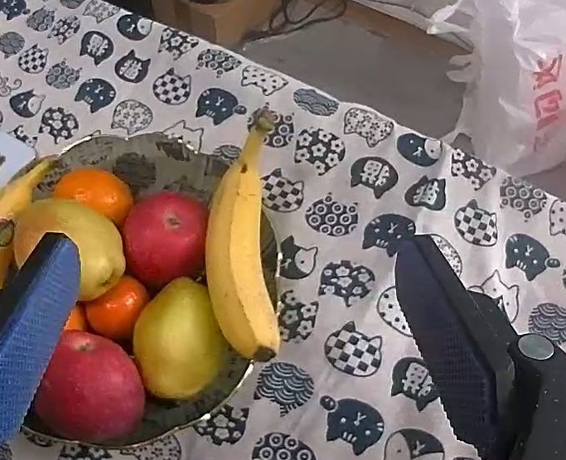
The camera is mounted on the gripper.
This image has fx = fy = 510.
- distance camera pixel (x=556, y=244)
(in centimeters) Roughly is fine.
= 38
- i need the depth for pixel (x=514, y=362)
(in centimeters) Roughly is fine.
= 8
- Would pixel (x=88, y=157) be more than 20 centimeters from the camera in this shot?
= Yes.
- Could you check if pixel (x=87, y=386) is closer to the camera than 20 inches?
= Yes.
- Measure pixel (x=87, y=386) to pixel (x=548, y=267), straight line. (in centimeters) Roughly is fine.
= 34
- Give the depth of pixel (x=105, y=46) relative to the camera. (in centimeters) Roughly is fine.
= 48
